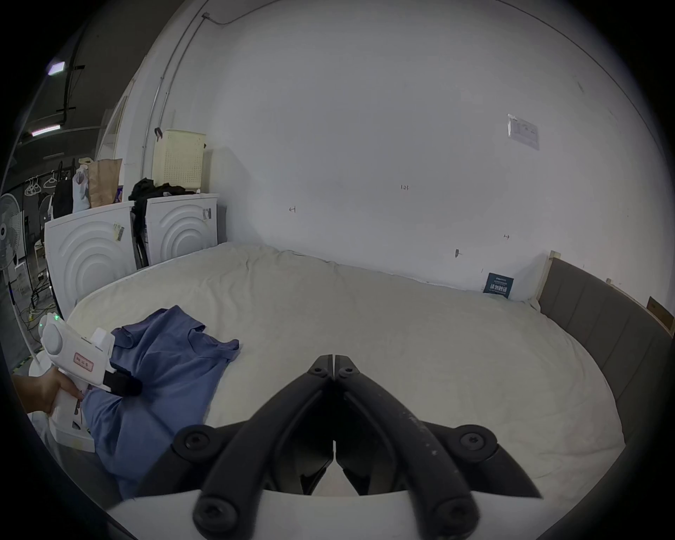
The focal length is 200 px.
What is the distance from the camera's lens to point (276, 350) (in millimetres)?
413

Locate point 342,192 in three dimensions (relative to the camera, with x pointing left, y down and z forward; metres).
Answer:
(-0.026, -0.433, 1.052)

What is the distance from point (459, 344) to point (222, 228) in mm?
1695

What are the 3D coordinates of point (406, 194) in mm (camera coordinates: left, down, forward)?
(-354, -394, 943)

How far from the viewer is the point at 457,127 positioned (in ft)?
2.424

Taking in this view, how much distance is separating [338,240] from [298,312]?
2.113ft

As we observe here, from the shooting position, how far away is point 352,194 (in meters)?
1.036

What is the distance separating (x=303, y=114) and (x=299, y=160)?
12.41 inches

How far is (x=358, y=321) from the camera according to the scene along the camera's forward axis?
566 mm

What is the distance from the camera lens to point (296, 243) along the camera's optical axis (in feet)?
4.041

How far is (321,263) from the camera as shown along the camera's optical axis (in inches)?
41.01

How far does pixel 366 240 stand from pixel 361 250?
0.064m

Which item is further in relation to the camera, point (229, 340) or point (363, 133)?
point (363, 133)

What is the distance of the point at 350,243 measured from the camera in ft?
3.666

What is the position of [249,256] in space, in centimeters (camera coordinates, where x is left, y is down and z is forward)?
(46.6, -7.5, 98.3)

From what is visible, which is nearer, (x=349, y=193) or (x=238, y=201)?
(x=349, y=193)

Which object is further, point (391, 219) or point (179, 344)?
point (391, 219)

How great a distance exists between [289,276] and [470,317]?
0.742m

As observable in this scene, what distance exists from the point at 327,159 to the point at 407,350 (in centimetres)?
103.1

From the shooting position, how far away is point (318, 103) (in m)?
0.925

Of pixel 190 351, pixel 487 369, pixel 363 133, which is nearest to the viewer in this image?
pixel 190 351

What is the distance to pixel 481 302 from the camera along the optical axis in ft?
2.504

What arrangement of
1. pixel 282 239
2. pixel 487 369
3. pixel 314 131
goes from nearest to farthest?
pixel 487 369
pixel 314 131
pixel 282 239
